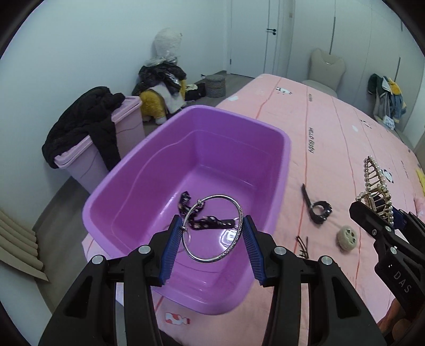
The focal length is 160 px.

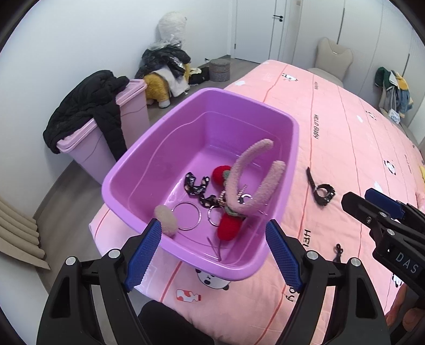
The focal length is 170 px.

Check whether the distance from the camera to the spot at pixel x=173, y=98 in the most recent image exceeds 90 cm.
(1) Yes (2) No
(1) Yes

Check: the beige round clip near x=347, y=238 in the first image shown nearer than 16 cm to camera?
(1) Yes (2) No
(2) No

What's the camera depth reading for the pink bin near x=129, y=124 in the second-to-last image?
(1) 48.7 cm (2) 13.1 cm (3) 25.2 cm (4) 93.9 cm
(4) 93.9 cm

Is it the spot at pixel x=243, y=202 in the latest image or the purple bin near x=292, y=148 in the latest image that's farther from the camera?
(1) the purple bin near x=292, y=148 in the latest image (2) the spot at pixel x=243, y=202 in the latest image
(2) the spot at pixel x=243, y=202 in the latest image

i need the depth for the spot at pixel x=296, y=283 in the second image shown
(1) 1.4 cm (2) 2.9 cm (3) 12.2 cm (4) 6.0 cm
(4) 6.0 cm

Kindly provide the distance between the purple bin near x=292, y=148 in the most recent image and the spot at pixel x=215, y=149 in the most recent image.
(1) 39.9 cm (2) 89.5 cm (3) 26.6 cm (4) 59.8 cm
(3) 26.6 cm

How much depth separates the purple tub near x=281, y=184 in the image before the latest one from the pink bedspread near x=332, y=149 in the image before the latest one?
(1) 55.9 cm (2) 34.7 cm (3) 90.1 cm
(2) 34.7 cm

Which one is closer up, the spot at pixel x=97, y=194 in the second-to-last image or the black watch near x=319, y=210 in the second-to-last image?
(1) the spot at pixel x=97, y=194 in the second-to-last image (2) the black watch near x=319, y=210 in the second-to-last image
(1) the spot at pixel x=97, y=194 in the second-to-last image

